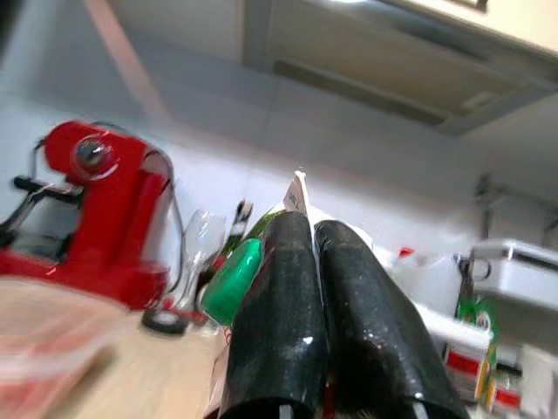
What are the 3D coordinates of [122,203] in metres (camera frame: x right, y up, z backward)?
(-0.253, 0.000, -0.578)

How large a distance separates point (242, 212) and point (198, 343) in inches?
11.16

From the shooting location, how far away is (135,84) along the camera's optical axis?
0.830m

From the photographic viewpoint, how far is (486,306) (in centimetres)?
68.0

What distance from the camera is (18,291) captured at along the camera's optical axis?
1.150 feet

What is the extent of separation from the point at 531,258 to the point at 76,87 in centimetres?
109.7

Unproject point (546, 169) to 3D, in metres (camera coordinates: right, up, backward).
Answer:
(0.692, 0.087, -0.896)

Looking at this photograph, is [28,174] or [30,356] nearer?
[30,356]

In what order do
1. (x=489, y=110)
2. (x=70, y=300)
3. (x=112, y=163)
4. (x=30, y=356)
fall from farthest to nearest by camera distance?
(x=489, y=110), (x=112, y=163), (x=70, y=300), (x=30, y=356)

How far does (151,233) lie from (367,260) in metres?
0.631

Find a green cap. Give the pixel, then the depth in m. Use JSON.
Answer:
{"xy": [231, 281], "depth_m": 0.093}

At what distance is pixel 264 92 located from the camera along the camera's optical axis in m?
0.848

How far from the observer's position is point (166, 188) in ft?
2.199

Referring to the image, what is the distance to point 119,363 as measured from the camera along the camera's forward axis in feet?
1.190

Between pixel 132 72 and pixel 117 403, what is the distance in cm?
75.4

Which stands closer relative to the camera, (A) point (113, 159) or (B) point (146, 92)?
(A) point (113, 159)

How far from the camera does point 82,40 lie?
2.749 ft

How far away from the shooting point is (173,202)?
0.791m
